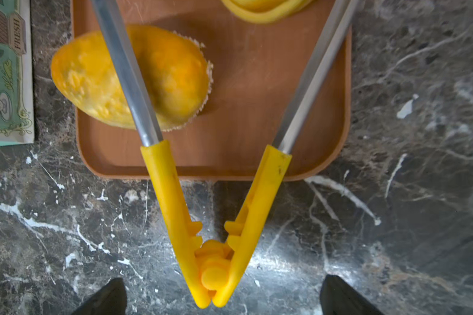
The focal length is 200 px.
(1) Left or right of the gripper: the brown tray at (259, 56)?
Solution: right
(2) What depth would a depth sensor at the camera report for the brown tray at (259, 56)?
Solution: roughly 14.7 cm
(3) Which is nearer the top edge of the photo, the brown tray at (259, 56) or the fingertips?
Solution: the brown tray at (259, 56)
